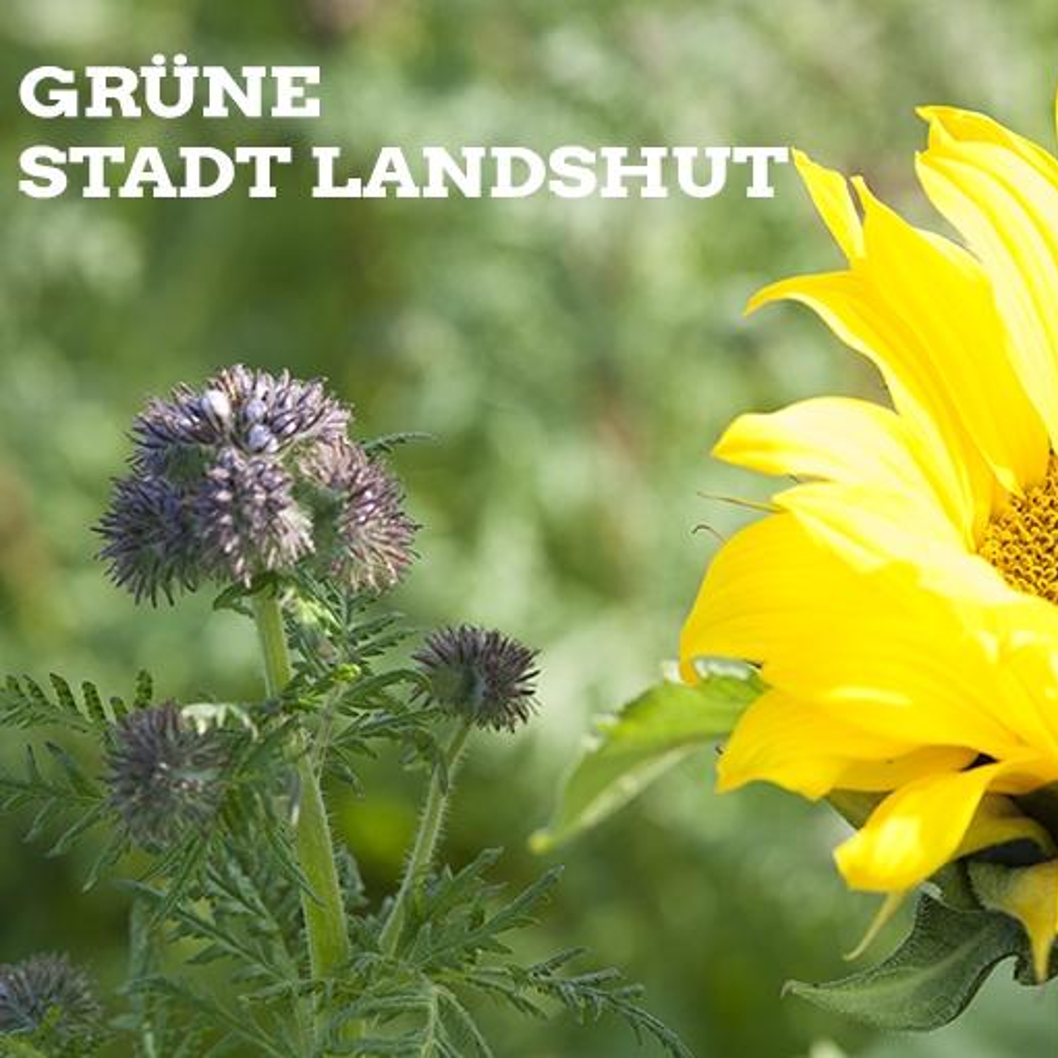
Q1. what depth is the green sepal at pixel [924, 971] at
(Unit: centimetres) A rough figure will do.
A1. 32 centimetres

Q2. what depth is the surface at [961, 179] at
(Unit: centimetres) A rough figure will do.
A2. 35 centimetres

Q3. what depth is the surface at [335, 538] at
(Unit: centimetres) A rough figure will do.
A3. 30 centimetres

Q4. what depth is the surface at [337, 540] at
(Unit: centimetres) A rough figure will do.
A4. 30 centimetres

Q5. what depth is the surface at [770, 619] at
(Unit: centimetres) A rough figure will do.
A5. 32 centimetres

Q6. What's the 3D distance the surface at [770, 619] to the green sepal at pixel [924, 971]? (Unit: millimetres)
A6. 49 millimetres

